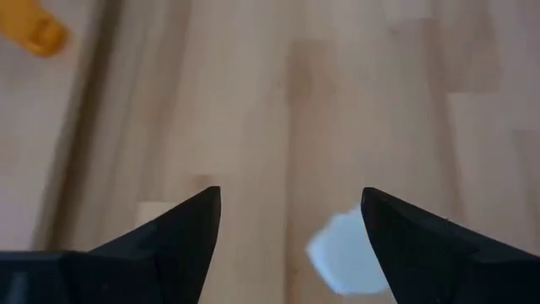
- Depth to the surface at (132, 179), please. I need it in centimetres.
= 25.5
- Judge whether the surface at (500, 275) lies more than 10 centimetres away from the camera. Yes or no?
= no
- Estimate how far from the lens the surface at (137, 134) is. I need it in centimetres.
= 26.6
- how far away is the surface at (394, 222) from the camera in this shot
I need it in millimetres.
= 84
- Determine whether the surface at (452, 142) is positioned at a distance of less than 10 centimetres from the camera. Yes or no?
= no
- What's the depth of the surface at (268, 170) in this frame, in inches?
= 9.5
